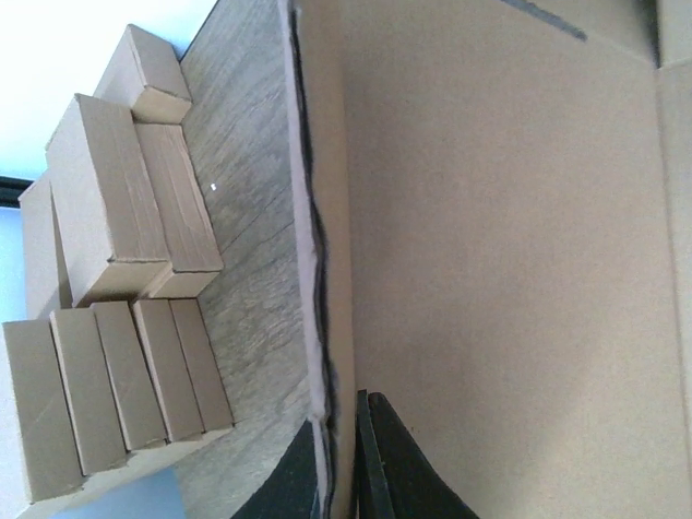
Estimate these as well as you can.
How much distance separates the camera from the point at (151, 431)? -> approximately 34.6 centimetres
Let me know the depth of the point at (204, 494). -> approximately 43.3 centimetres
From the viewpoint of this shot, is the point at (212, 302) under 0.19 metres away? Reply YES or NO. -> NO
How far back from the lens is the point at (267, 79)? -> approximately 38.8 centimetres
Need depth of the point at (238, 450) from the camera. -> approximately 40.0 centimetres
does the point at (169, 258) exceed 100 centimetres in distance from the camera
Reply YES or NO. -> NO
